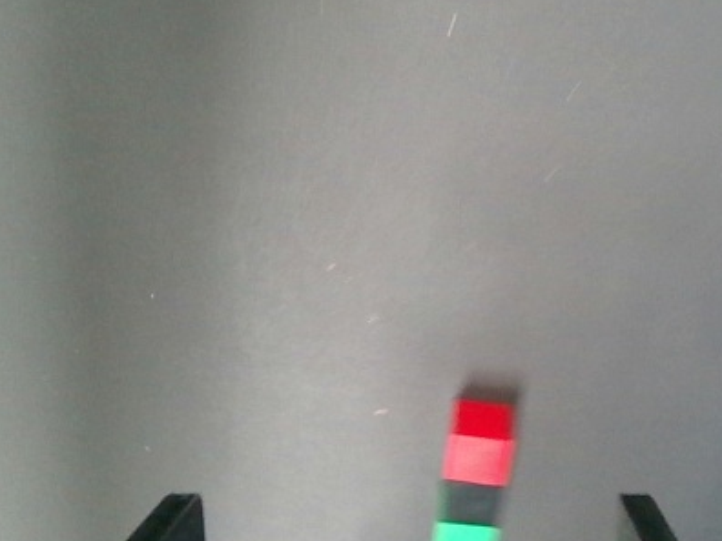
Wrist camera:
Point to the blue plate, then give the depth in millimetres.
Not in view
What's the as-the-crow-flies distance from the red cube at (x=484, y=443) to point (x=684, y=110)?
209 mm
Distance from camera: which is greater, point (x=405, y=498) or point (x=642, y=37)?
Point (x=405, y=498)
